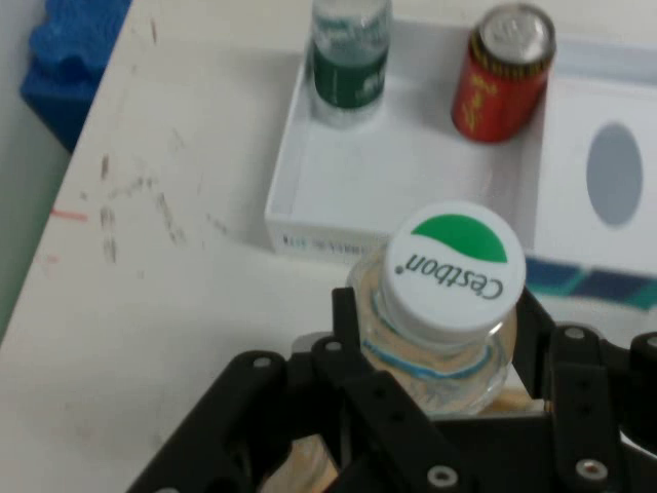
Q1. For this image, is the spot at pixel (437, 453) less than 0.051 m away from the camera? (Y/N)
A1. N

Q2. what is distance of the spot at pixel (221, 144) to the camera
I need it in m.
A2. 0.553 m

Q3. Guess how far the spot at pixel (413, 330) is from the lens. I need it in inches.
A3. 6.2 in

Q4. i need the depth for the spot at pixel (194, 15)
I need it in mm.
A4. 608 mm

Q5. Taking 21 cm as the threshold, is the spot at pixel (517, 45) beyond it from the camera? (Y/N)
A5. Y

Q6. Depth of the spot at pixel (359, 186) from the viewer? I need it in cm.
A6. 52.9 cm

